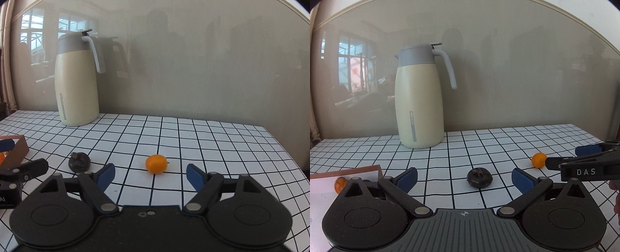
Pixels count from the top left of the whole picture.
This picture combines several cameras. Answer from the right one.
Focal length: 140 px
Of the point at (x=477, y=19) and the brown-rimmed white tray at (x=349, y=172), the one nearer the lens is the brown-rimmed white tray at (x=349, y=172).
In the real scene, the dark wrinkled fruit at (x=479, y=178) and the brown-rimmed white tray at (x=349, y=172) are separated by 23.7 cm, point to point.
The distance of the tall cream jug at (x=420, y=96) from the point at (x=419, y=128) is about 7.7 cm.
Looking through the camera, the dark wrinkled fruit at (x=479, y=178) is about 23.3 cm away.
